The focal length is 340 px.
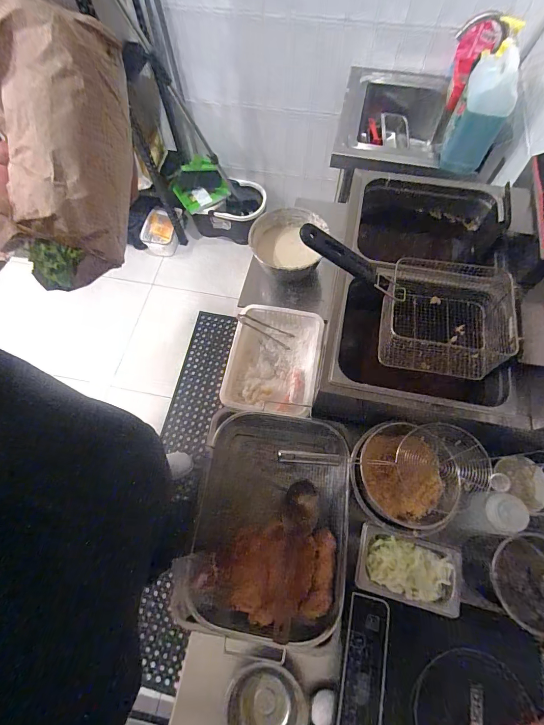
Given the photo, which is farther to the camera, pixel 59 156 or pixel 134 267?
pixel 134 267

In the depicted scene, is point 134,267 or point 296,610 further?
point 134,267

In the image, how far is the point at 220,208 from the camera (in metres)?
1.835

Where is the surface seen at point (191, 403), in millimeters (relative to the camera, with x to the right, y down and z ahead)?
(-250, 127, 1040)

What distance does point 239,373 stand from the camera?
79.2 cm

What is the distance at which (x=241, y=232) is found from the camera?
200.4 centimetres

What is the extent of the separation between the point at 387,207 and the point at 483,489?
66.8 centimetres

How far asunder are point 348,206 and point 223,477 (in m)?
0.820

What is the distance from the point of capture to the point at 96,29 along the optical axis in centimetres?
37.1

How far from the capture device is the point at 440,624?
0.595m

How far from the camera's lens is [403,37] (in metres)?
1.159

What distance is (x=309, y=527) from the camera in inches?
25.46

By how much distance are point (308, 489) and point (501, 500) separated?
1.084ft

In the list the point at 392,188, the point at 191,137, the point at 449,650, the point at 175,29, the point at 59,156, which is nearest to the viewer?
the point at 59,156

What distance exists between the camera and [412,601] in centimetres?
57.4

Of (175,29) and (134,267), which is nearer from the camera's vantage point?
(175,29)

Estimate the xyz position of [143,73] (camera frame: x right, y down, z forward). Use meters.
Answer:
(-0.616, -1.394, 1.619)

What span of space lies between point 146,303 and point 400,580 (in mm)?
1815

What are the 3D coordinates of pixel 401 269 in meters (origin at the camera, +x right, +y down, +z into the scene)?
(0.268, -0.193, 0.695)

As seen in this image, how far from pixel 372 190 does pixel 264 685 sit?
103.9 centimetres

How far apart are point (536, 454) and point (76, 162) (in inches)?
32.78

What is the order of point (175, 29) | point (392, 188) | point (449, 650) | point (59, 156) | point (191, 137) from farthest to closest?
point (191, 137) > point (175, 29) > point (392, 188) > point (449, 650) > point (59, 156)

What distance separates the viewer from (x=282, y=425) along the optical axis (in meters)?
0.748
